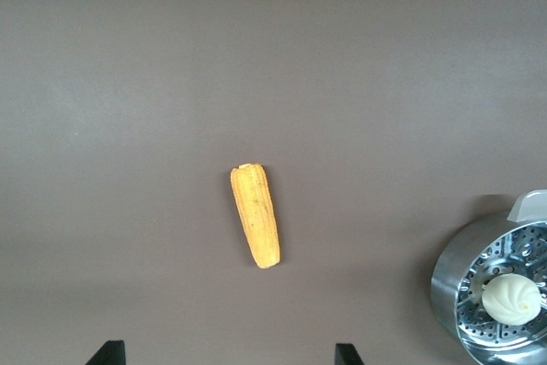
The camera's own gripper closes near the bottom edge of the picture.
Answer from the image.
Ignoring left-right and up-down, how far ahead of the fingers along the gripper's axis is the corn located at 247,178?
Close to 13.7 in.
